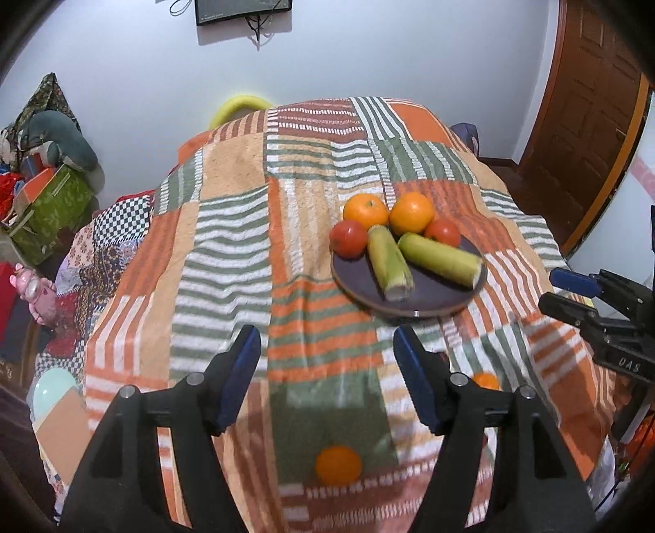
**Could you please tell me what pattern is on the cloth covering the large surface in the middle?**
It has a patchwork pattern with many striped patches.

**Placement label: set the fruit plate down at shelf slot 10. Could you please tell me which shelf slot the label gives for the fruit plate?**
Slot 10

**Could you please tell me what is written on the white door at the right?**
The door at the right is brown rather than white, and no writing is visible on it.

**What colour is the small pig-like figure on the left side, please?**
Pink

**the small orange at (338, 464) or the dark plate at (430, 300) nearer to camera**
small orange

